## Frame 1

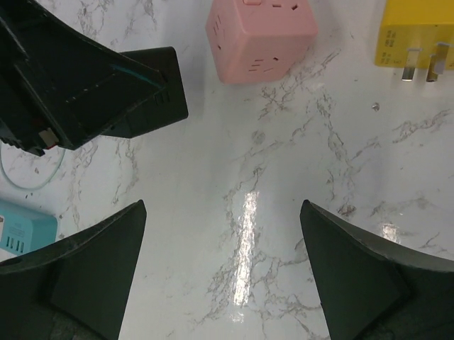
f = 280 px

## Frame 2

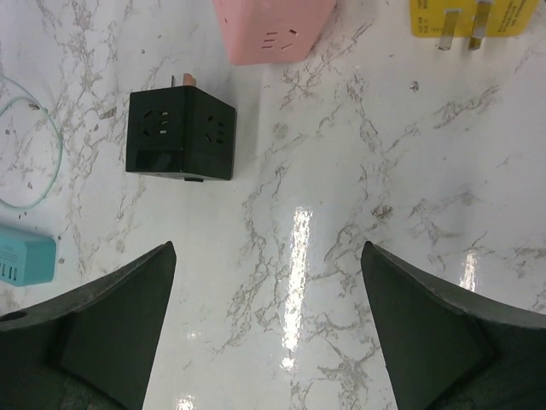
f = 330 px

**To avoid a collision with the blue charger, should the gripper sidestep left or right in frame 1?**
right

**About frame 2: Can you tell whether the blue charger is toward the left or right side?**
left

